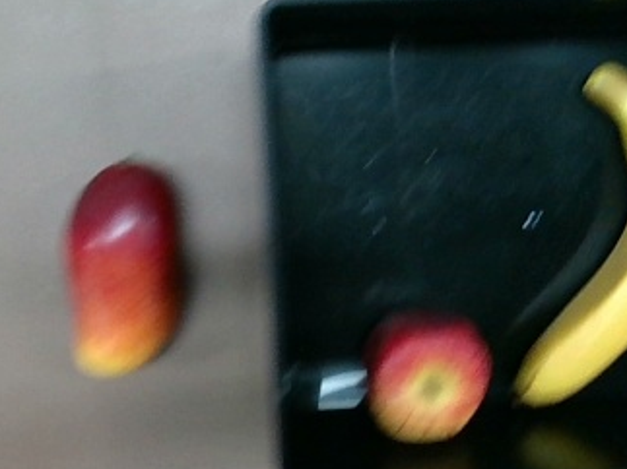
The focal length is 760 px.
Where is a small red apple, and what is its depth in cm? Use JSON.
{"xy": [428, 361], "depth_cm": 40.4}
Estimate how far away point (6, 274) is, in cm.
45.0
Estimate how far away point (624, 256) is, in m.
0.429
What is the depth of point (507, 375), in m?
0.472
